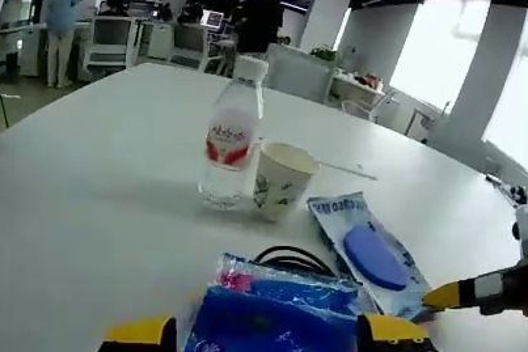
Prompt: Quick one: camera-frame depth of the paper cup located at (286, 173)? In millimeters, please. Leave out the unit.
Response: 299

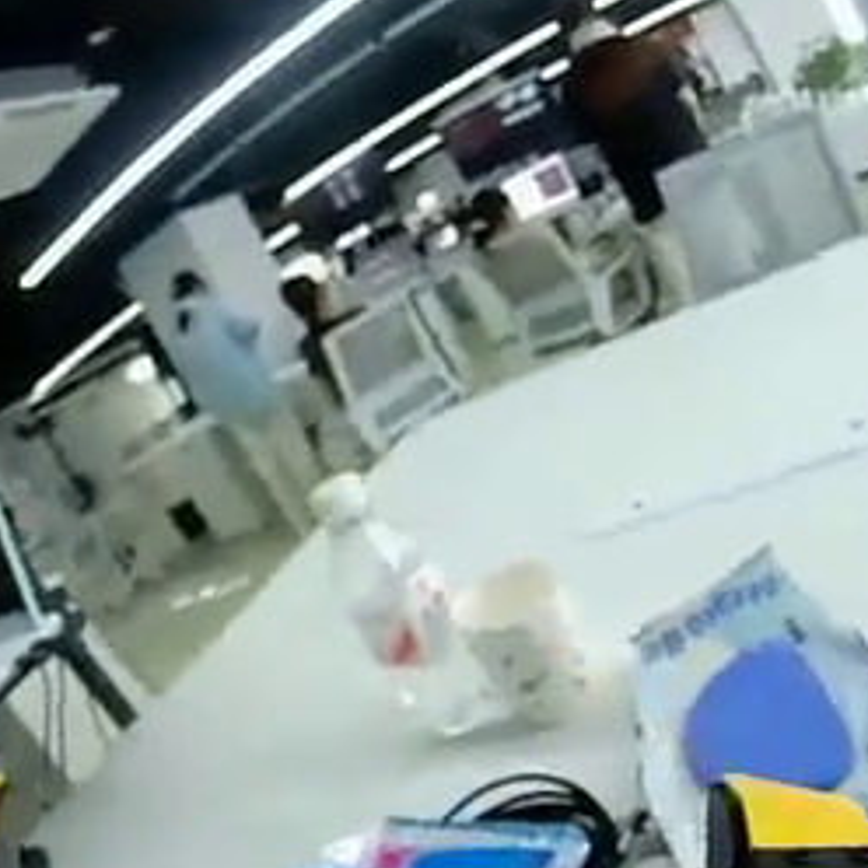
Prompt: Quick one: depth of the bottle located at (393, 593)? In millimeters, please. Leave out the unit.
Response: 419

